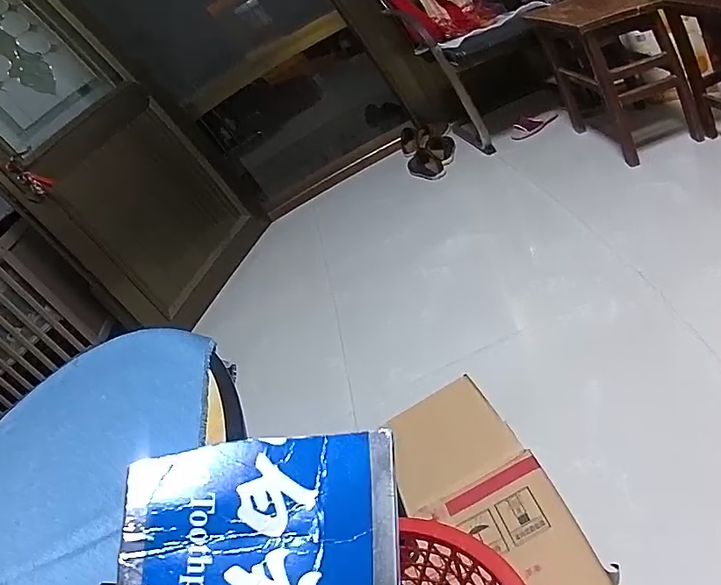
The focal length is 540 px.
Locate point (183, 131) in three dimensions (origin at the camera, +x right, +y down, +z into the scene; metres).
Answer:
(-0.741, -0.766, 2.299)

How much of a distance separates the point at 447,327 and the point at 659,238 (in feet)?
2.10

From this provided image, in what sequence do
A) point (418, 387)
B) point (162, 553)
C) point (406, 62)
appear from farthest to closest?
point (406, 62) > point (418, 387) > point (162, 553)

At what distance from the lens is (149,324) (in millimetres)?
1986

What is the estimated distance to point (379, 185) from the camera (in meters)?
2.33

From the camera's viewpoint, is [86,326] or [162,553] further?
[86,326]

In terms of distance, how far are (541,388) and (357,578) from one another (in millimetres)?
1094

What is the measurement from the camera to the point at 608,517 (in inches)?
31.59

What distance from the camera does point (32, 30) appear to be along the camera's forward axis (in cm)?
177.5

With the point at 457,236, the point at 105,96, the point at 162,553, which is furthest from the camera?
the point at 105,96

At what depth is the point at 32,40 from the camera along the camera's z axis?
1.77m

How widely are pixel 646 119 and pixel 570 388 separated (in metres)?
1.21

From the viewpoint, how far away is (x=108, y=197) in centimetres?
192.2

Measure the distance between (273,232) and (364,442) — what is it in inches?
96.83

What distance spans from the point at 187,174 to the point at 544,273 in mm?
1576

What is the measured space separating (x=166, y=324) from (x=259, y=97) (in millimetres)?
1254

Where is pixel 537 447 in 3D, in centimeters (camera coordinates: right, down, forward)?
(35.2, 27.8, 98.9)

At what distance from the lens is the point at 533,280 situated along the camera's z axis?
138.9 centimetres

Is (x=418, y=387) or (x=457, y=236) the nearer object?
(x=418, y=387)

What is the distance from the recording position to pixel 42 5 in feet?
5.95

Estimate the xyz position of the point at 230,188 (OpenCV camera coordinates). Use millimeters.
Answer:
(-582, -509, 2484)

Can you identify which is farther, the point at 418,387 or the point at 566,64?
the point at 566,64

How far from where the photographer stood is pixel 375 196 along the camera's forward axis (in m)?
2.26
